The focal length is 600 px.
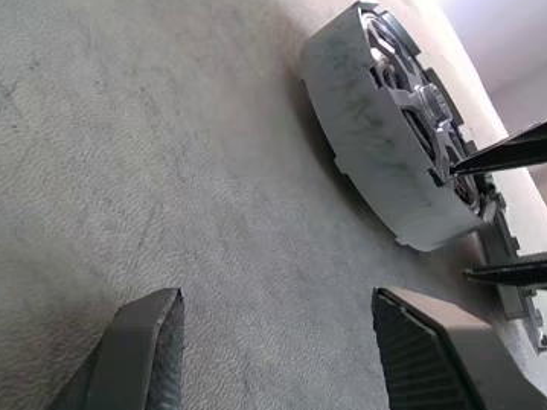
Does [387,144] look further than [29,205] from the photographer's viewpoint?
Yes

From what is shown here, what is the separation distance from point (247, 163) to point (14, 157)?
7.7 centimetres

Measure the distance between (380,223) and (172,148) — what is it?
4.39 inches

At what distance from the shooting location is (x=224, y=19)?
20.9 centimetres

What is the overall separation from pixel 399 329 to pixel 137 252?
0.052 meters

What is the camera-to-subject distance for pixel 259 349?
132 millimetres

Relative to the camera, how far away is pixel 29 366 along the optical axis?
3.34 inches

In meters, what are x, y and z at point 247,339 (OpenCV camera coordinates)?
(-0.006, 0.030, 0.130)

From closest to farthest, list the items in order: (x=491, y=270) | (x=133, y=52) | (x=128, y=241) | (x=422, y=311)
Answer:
1. (x=422, y=311)
2. (x=128, y=241)
3. (x=133, y=52)
4. (x=491, y=270)

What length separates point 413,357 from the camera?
8.8 cm

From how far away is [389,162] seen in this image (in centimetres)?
20.8

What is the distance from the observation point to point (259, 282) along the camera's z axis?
0.476 ft

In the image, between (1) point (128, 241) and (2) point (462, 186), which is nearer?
(1) point (128, 241)

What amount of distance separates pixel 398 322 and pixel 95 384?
0.049 meters

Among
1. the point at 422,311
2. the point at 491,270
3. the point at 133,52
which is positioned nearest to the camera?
the point at 422,311

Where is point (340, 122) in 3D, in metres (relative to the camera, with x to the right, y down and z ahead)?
(0.022, -0.028, 0.211)

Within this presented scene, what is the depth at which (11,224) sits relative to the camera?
0.096 meters

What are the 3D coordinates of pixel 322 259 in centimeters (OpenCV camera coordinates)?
(1.4, 1.7, 17.8)

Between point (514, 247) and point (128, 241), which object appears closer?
point (128, 241)

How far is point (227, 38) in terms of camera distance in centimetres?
20.2

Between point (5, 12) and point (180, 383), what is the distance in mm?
84

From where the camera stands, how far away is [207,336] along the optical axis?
121 millimetres

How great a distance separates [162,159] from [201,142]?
0.063 ft
